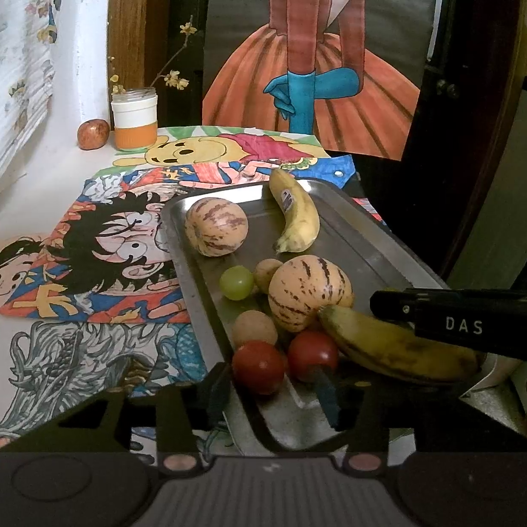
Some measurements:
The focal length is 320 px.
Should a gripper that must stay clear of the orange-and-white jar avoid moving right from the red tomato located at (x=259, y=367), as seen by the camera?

no

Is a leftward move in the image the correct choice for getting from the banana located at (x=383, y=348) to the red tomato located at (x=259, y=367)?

yes

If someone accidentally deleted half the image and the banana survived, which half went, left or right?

left

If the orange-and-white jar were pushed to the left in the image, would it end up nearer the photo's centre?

no

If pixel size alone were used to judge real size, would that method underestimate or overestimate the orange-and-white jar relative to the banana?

underestimate

